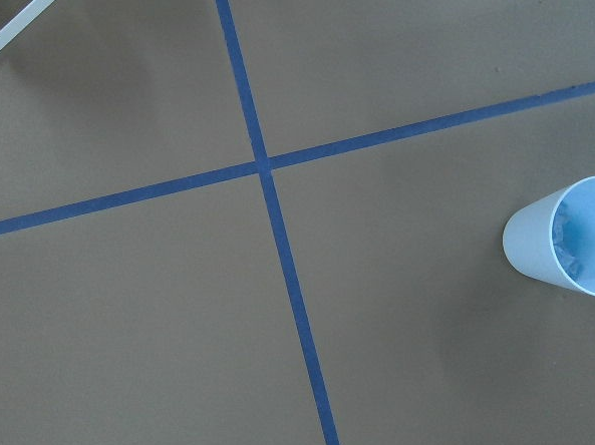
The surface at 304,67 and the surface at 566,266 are 10.0 inches apart.
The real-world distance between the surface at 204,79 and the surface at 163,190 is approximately 3.7 inches.
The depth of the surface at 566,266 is 13.9 inches.
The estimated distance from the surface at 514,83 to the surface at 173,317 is 13.0 inches.
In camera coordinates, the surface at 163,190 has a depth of 14.1 inches.
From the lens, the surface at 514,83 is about 15.0 inches away.
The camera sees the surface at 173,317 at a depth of 13.9 inches.
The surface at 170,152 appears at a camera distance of 14.2 inches.
